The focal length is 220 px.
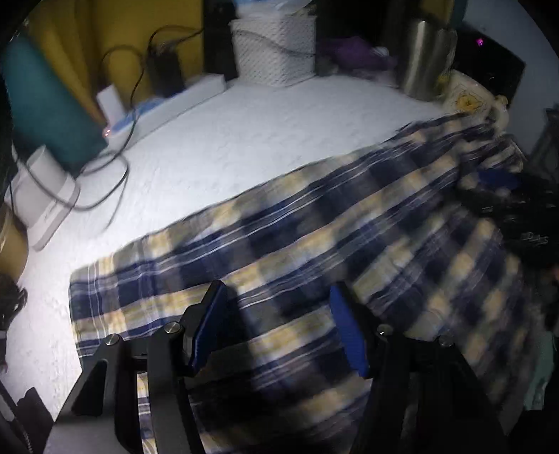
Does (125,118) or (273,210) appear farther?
(125,118)

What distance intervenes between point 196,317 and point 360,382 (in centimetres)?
8.6

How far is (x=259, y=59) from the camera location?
0.242 metres

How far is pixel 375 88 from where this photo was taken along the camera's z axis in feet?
0.931

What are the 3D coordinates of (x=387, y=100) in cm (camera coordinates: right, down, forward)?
(16.6, -19.5, 26.4)

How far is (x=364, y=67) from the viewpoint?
0.302 metres

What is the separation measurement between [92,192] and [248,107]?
0.700 ft

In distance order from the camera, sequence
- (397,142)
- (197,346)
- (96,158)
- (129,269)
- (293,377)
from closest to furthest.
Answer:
(197,346) → (293,377) → (129,269) → (397,142) → (96,158)

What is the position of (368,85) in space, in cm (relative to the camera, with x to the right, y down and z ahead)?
(15.0, -23.8, 29.0)

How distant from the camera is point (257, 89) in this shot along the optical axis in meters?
0.274

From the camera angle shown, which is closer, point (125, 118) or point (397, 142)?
point (397, 142)

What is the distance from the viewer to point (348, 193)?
0.143 meters

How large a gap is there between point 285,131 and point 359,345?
201 mm

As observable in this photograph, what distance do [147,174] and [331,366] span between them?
8.63 inches

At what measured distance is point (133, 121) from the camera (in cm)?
20.5

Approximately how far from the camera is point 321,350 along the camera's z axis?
96 millimetres

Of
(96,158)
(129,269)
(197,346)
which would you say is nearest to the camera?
(197,346)

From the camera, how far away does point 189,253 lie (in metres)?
0.127

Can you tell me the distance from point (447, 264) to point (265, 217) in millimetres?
131

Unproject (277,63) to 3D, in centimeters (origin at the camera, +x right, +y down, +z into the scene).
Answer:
(-0.3, -22.3, 23.7)

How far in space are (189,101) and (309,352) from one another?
0.312 meters

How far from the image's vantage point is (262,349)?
9.8 centimetres

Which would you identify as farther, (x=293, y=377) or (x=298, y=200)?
(x=298, y=200)
